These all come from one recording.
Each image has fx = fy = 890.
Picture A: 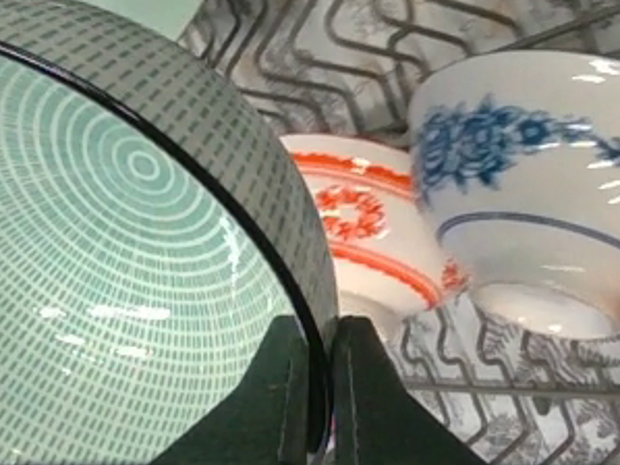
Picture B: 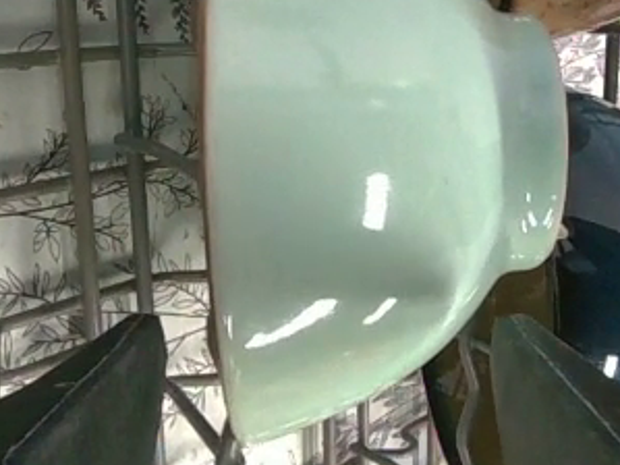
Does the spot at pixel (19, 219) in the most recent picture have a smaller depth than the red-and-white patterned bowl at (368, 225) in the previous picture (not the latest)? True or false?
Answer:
True.
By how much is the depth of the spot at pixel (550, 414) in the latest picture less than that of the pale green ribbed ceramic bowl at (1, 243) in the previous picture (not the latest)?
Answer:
81 mm.
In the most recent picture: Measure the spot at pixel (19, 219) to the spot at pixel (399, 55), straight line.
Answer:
104 mm.
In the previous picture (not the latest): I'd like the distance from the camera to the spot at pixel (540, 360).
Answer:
421 mm.
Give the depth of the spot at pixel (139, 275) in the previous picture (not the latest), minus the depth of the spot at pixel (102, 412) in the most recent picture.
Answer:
79 mm.
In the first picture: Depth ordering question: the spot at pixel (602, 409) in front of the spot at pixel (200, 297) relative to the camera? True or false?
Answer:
False.
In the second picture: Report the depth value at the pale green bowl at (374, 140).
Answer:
140 mm.
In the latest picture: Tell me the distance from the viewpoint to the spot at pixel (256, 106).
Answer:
131 mm.
